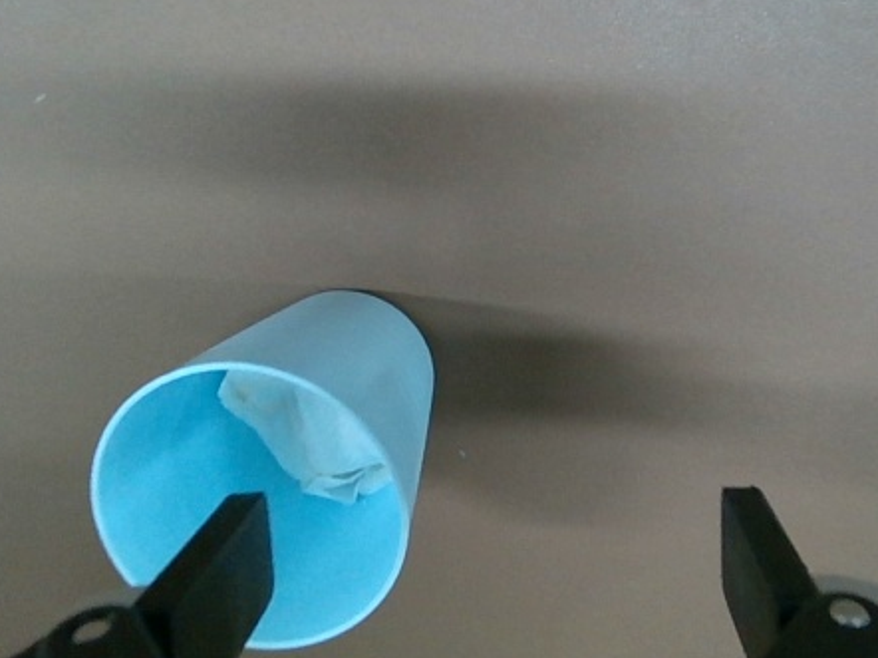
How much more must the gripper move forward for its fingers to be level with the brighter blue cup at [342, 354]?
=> 4.1 cm
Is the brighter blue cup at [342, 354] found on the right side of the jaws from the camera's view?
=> no
